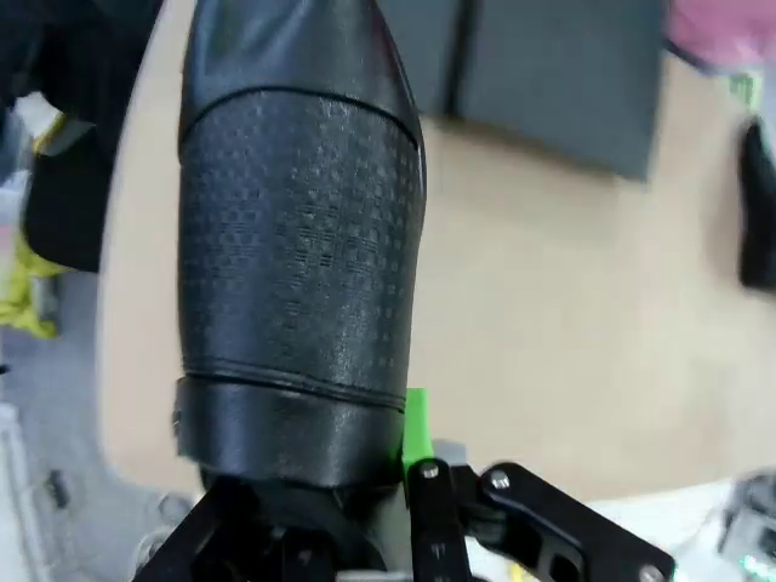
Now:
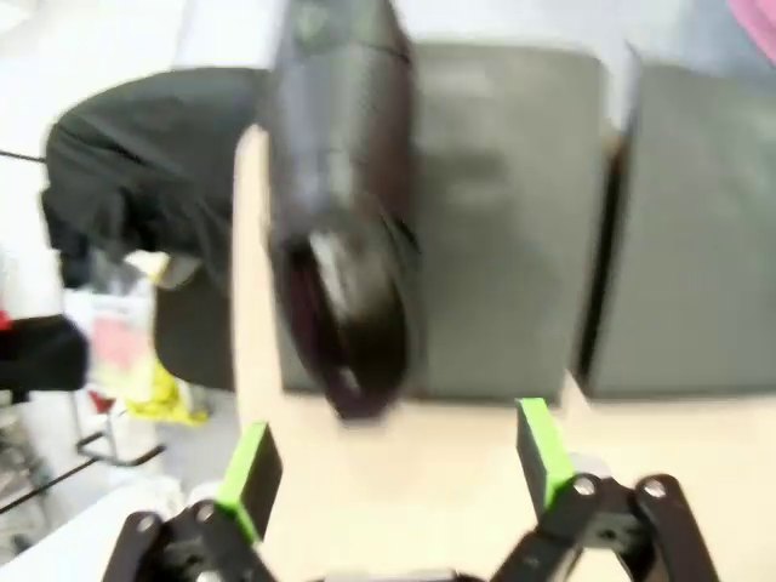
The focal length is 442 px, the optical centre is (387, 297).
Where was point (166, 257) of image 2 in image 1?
[59, 118]
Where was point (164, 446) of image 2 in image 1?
[8, 366]
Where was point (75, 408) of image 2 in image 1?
out of view
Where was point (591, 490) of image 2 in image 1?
on the gripper
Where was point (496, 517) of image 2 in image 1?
hidden
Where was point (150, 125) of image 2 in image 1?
out of view
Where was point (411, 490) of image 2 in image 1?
hidden
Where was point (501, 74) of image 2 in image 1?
out of view
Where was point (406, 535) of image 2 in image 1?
hidden
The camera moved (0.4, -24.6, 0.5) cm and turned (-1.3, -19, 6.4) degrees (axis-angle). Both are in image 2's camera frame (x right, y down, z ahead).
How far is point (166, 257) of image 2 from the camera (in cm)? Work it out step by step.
Match in image 1: (59, 118)
Lens distortion: too large to triangulate
Depth by eye: about 86.8 cm
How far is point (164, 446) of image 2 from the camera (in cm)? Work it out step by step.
Match in image 1: (8, 366)
Lens distortion: too large to triangulate
Depth by eye: about 149.0 cm
